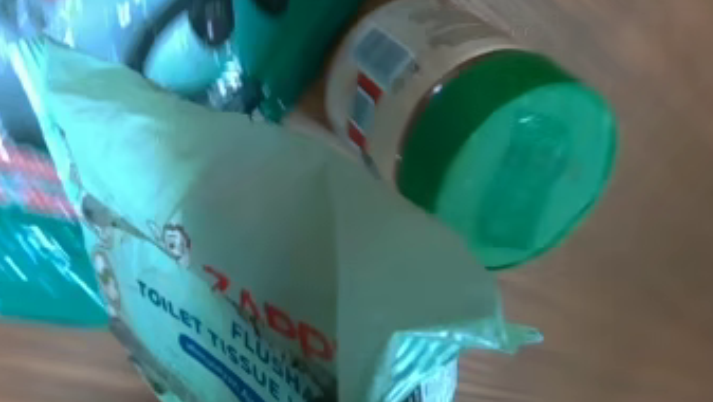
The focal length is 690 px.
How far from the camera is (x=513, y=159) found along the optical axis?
0.649ft

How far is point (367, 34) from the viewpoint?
9.00 inches

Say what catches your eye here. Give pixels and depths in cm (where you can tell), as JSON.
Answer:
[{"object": "jar", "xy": [496, 144], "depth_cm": 19.2}, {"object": "tissue pack", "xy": [244, 284]}]

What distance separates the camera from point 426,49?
0.679 feet

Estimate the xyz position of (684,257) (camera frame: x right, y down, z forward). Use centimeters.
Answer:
(20.6, 3.5, 42.9)

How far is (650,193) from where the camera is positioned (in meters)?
0.38

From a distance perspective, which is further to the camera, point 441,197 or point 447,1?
point 447,1

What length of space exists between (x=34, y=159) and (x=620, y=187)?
284 millimetres

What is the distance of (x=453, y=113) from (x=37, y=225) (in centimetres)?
13.5

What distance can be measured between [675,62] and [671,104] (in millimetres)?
25

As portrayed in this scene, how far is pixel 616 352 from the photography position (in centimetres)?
45.7

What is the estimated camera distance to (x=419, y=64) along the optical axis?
204 mm

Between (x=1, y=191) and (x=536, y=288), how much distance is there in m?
0.27

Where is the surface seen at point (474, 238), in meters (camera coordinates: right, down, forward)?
(0.036, 0.011, 0.208)

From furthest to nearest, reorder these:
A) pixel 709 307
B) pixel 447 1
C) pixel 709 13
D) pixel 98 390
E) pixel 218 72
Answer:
pixel 709 307 > pixel 709 13 > pixel 98 390 > pixel 447 1 > pixel 218 72

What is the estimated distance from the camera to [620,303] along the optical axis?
426mm

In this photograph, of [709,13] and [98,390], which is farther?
[709,13]

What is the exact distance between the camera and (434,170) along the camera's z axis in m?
0.19
